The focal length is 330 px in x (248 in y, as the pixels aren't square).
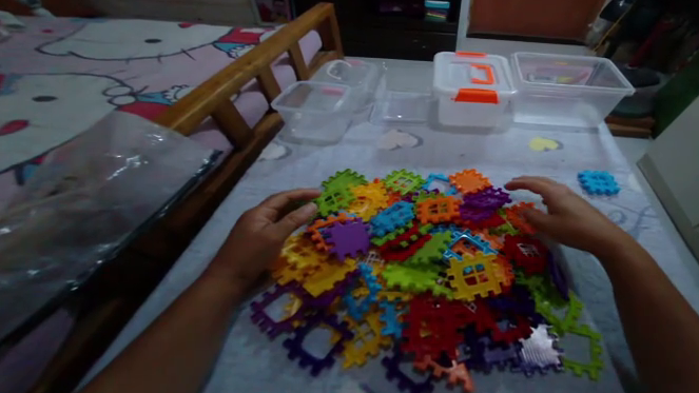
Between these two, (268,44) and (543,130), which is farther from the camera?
(268,44)

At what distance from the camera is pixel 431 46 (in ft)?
5.176

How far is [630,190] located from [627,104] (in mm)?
1310

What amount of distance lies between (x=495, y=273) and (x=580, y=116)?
0.461 m

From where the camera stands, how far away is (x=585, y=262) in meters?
0.376

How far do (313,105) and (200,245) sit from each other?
34.0 centimetres

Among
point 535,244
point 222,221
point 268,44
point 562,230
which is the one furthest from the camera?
point 268,44

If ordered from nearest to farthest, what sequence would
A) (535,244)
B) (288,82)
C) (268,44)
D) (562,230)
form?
(562,230) → (535,244) → (268,44) → (288,82)

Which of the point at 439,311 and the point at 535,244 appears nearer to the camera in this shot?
the point at 439,311

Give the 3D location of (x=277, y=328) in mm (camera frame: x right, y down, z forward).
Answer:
(-60, 162, 400)

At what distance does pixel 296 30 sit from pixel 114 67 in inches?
20.79

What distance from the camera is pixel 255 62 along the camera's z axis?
0.641 meters

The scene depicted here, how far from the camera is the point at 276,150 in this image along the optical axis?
1.916 feet

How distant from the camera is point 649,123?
3.751 feet

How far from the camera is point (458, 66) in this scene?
0.529 meters

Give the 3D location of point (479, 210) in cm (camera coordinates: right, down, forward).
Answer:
(15.8, 2.8, 40.0)

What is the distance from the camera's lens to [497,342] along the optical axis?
34.4 centimetres

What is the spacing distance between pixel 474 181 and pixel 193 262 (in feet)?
1.182

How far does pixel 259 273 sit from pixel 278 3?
8.381ft

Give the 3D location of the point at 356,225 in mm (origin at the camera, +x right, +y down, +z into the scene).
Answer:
(11, 44, 428)

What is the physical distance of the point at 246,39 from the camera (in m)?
1.036

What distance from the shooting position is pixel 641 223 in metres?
0.390
